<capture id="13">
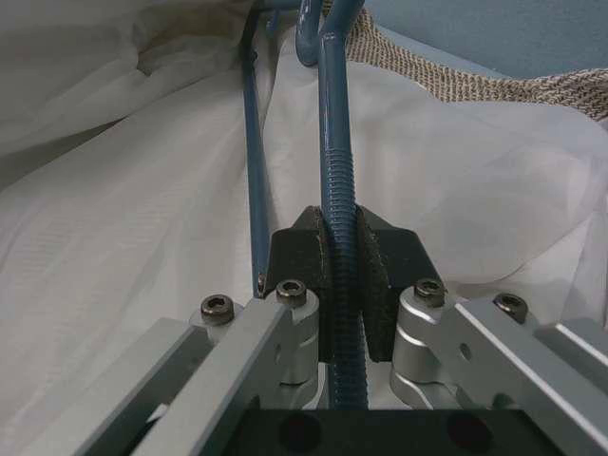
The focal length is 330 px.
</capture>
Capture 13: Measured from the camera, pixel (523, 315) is 9.8 cm away.
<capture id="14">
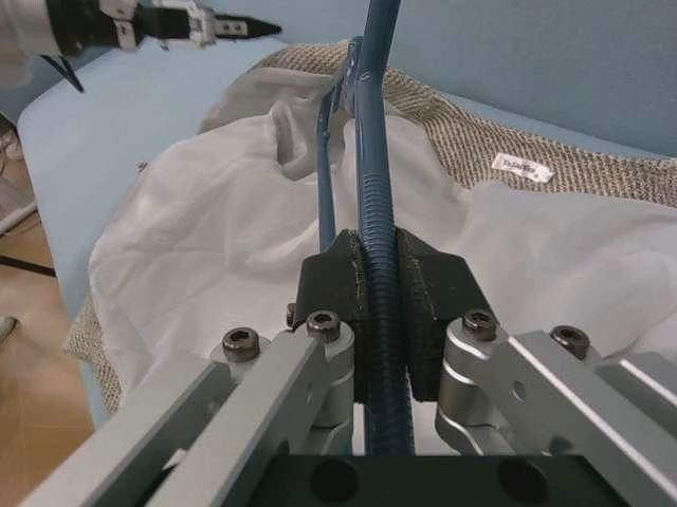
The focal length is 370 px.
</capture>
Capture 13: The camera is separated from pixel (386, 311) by 11.5 cm.
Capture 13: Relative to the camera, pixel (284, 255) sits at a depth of 12.9 cm.
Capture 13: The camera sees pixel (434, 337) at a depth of 10.2 cm.
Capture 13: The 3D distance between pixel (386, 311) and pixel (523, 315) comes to 4.1 cm.
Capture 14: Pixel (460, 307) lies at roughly 9.3 cm from the camera.
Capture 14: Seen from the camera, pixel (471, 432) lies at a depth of 8.8 cm.
